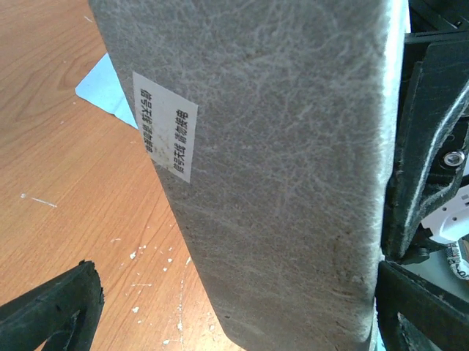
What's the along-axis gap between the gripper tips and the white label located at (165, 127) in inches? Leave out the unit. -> 0.7
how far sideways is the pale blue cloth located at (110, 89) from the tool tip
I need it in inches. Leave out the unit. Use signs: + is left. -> 7.0
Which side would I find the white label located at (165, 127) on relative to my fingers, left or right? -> left
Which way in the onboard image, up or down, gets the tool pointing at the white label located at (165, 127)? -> up
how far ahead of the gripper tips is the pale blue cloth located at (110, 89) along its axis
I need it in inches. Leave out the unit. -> 13.6
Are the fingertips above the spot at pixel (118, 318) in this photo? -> yes
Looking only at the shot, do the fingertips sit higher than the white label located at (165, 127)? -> no
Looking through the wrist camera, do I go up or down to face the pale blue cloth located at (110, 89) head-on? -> up
